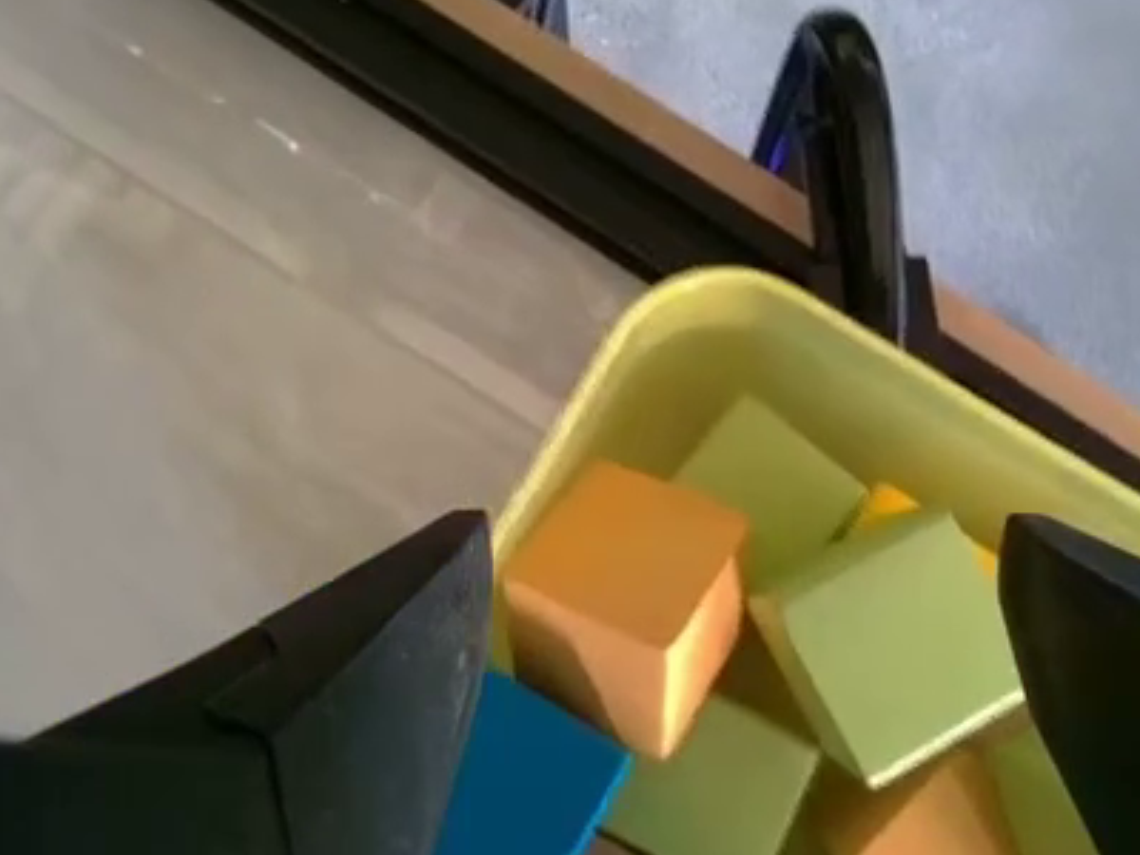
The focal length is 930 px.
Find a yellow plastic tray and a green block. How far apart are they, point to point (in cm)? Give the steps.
Yellow plastic tray: pixel (725, 337), depth ≈ 15.3 cm
Green block: pixel (876, 622), depth ≈ 13.2 cm
Difference in the image plane ≈ 4.7 cm
Depth difference = 15.3 − 13.2 = 2.1 cm
Straight-line distance = √(difference in the image plane² + depth difference²) = √(4.7² + 2.1²) = 5.1 cm
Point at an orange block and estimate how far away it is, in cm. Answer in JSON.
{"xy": [625, 577], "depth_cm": 13.8}
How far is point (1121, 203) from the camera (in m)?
1.125
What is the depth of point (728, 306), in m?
0.144
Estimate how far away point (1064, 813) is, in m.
0.135
